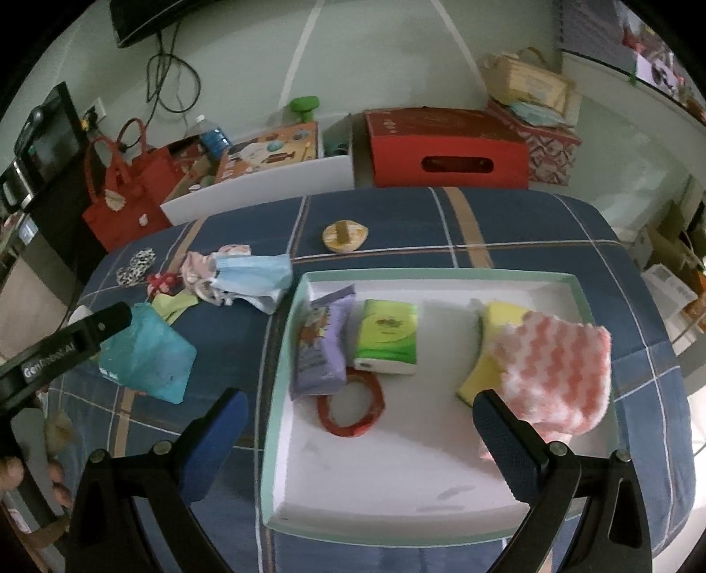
1. Which sits in front relative to the camera, the white tray or the yellow sponge?
yellow sponge
2. What depth would a depth sensor at the camera report for the purple packet? Give it in cm. Digits only.
21
3. Between the pink-white cloth and the red box, what's closest to the camera?
pink-white cloth
4. Teleop here, how wide is the green tissue pack so I can set the jaws? Give it in cm. Digits only.
5
